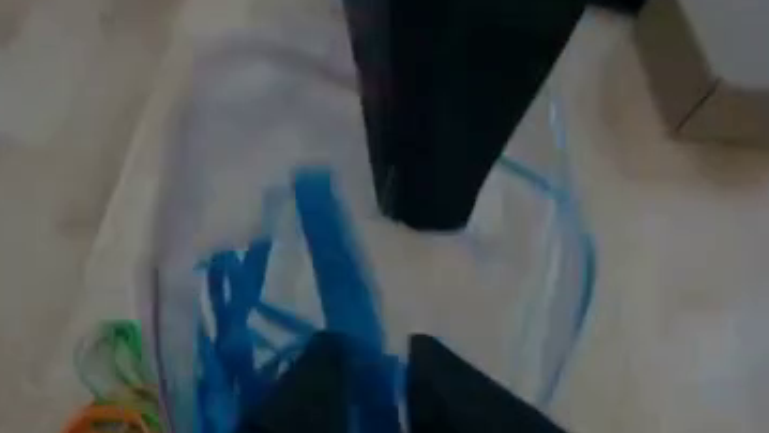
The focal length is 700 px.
The small tan cardboard box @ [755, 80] lies to the gripper's right.
The small tan cardboard box lies at roughly 421 mm from the camera.
To bring the jaws onto the small tan cardboard box vertically in the wrist view, the gripper should travel 2 mm up.
